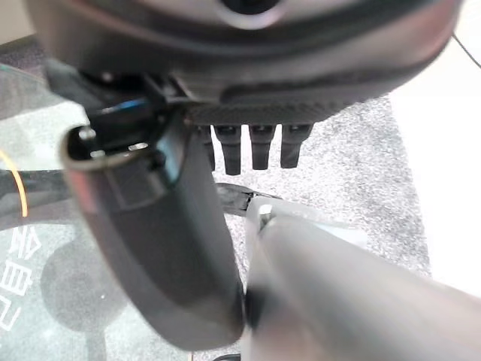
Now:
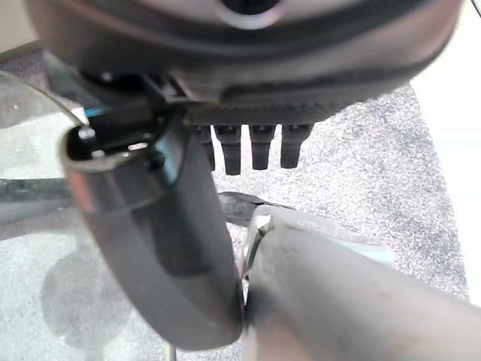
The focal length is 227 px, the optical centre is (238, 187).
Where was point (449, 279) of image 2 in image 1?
[414, 258]
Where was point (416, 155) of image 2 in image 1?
[387, 149]
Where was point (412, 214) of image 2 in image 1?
[383, 202]
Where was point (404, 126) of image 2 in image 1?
[377, 124]
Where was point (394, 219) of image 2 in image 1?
[367, 206]
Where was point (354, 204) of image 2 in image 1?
[333, 193]
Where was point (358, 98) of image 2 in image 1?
on the gripper
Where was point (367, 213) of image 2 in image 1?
[344, 201]
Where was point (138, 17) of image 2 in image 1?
on the gripper
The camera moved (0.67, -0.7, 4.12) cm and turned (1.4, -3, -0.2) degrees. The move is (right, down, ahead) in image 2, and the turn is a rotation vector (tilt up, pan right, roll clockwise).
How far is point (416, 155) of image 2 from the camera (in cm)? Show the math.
Match in image 1: (387, 149)
Lens distortion: small
Corrected for the turn = (387, 149) rotated by (-1.4, 3, 0.2) degrees = (404, 154)
Disparity in x = 404 - 416 = -12 px
Pixels from centre = 404 - 238 = 166 px
Depth = (focal length × move right - pixels from centre × move ahead) / disparity = (227 × 0.67 - 166 × 4.12) / (-12) = (152.09 - 683.92) / (-12) = -531.83 / (-12) = 44.3 cm
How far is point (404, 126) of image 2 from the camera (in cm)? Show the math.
Match in image 1: (377, 124)
Lens distortion: small
Corrected for the turn = (377, 124) rotated by (-1.4, 3, 0.2) degrees = (393, 128)
Disparity in x = 393 - 404 = -11 px
Pixels from centre = 393 - 238 = 155 px
Depth = (focal length × move right - pixels from centre × move ahead) / disparity = (227 × 0.67 - 155 × 4.12) / (-11) = (152.09 - 638.6) / (-11) = -486.51 / (-11) = 44.2 cm
